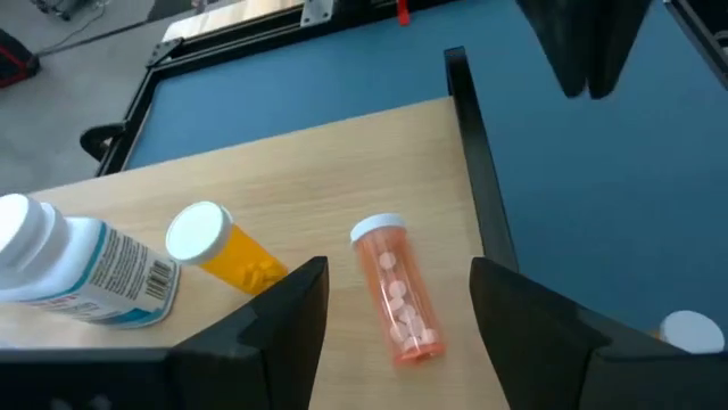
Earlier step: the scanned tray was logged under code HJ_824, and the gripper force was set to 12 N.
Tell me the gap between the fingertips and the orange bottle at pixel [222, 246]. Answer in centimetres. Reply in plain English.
About 7 centimetres.
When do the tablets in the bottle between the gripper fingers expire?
The photo doesn't show an expiry date for those tablets, so I can't tell.
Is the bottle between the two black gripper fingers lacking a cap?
No, it has a white cap on.
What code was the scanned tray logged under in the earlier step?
The scanned tray was logged under code HJ_824.
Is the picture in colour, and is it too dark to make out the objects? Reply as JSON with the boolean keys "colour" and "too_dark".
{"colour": true, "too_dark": false}
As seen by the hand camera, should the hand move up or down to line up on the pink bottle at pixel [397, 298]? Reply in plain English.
Down, as the camera sees it.
